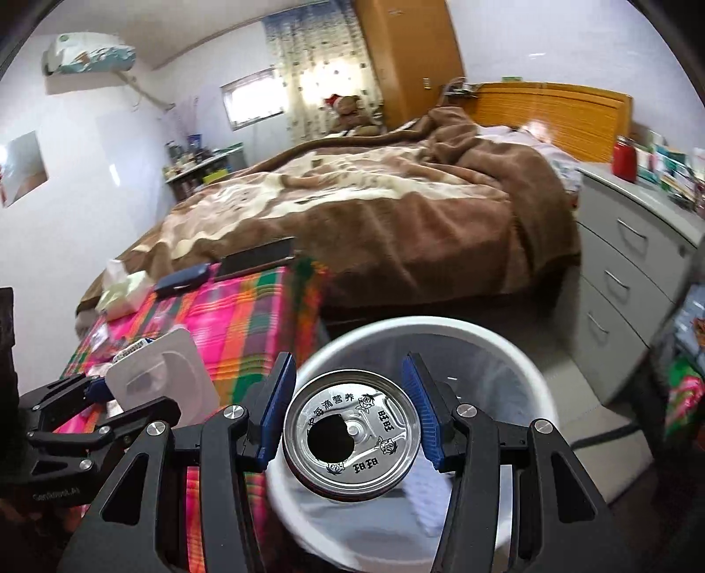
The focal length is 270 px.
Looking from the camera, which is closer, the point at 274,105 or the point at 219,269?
the point at 219,269

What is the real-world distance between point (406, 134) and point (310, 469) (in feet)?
5.212

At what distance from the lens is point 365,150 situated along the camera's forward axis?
1.340 m

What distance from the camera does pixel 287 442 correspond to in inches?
3.43

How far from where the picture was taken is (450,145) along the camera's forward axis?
0.902 metres

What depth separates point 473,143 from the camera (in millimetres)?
791

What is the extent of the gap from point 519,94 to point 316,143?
1191 millimetres

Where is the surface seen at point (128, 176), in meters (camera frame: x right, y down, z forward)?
(-1.739, -0.937, 1.509)

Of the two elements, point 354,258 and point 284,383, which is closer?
point 284,383

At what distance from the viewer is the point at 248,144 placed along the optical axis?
232.0 centimetres

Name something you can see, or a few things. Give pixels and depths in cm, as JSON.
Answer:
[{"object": "opened red drink can", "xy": [350, 434], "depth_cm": 8.9}]

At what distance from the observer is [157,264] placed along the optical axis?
66.7 cm

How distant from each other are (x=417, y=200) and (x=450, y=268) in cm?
18.3

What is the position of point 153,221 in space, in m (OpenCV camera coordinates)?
(-1.636, -0.613, 1.845)

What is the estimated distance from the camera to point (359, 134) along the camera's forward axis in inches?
83.14

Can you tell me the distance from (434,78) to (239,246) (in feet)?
6.065

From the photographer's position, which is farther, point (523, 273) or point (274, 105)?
point (274, 105)

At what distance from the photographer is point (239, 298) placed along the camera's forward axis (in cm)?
39.1
